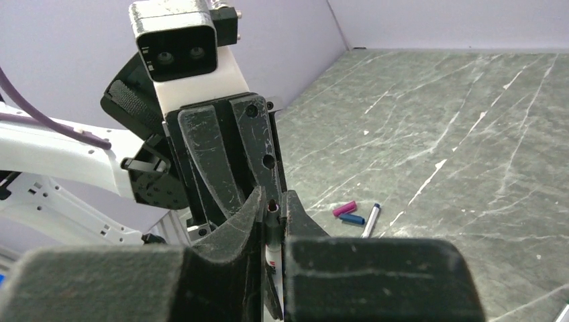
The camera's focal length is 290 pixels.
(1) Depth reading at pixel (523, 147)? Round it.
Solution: 41 cm
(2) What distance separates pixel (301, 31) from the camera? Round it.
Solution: 85 cm
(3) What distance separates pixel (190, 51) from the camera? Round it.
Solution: 17 cm
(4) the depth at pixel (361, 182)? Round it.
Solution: 52 cm
